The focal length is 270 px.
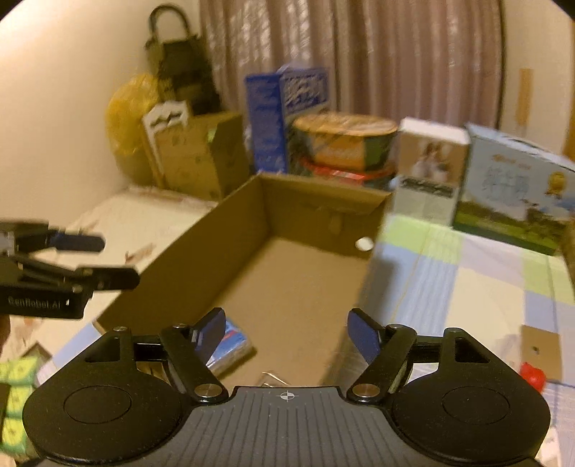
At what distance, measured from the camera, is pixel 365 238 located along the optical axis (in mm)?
411

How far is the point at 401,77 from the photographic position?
1101 millimetres

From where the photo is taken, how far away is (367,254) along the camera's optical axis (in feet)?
1.390

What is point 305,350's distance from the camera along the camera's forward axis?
315 millimetres

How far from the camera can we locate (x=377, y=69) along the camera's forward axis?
43.85 inches

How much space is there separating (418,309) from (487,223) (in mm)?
262

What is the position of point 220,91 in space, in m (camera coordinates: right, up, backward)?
(-0.489, 1.159, -1.698)

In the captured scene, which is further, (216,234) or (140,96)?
(140,96)

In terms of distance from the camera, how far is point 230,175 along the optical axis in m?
1.270

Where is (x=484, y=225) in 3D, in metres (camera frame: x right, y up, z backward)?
(0.393, 0.047, -0.430)

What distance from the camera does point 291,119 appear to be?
0.514m

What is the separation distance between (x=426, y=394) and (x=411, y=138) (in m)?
0.475

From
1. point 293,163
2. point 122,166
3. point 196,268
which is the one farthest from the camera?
point 122,166

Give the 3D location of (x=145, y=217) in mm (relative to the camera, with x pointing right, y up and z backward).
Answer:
(-688, 150, -1169)

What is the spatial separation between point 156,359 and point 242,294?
31.8cm

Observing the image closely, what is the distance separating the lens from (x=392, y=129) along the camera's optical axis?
43.4cm

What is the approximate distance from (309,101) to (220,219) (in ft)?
1.232

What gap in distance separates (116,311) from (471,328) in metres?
0.445

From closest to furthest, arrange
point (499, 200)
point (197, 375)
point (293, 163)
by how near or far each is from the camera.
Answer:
point (197, 375) → point (499, 200) → point (293, 163)

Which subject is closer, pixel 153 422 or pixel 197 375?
pixel 153 422

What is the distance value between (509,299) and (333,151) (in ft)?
1.363

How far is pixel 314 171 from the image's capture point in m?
0.524

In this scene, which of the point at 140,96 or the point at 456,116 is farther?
the point at 140,96
